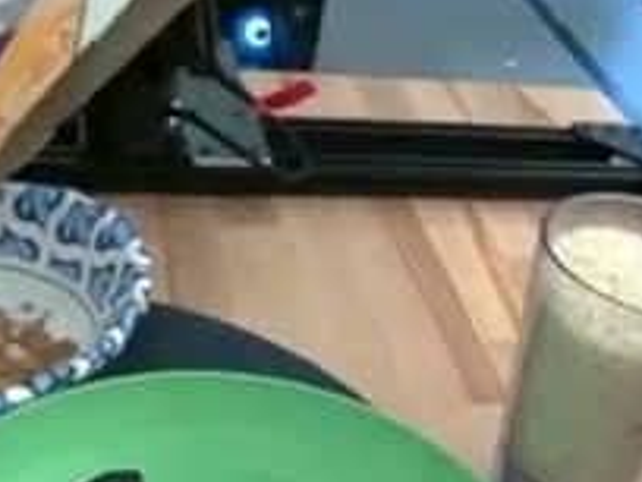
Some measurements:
Query: Where along the depth axis is pixel (536, 146), counting from the camera?
Result: About 74.5 cm from the camera.
Query: what is distance of pixel (608, 351) to the camera
Result: Somewhere near 36.3 cm.
Query: I want the one farther from the camera, pixel (275, 288) or pixel (262, 130).
Result: Pixel (262, 130) is deeper.
Query: What's the distance to pixel (523, 272) from the camera position?
Result: Approximately 63.0 cm.
Query: Estimate depth: pixel (552, 351).
Result: 38.3 cm from the camera.
